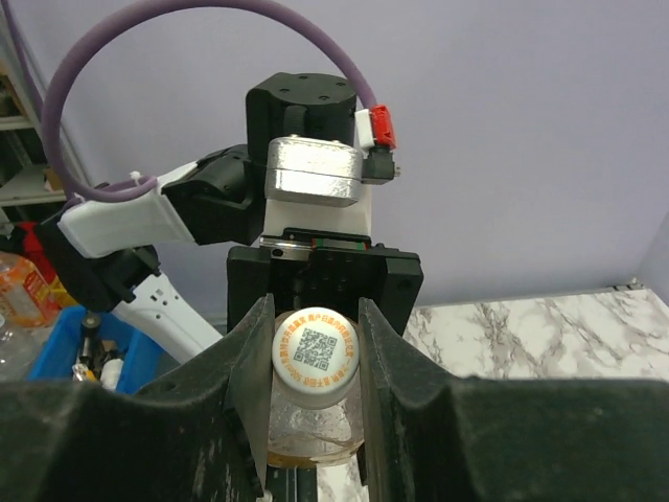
<question>Pick the farther one: the spot at <377, 29> or the spot at <592, 186>.</question>
<answer>The spot at <592, 186>.</answer>
<question>Which lies at a shorter distance from the camera: the spot at <298, 418> or the spot at <609, 304>?</question>
<answer>The spot at <298, 418>.</answer>
<question>Check whether the distance from the camera to the spot at <260, 151> exceeds 60 centimetres. Yes or no?</question>
<answer>No.</answer>
<question>Which is the closer of the two, the spot at <277, 274> or the spot at <339, 72>?</question>
<answer>The spot at <277, 274>.</answer>
<question>How far does the spot at <277, 274> sit from the spot at <377, 29> in centimeters? A rough figure will do.</question>
<answer>Around 46 centimetres.</answer>
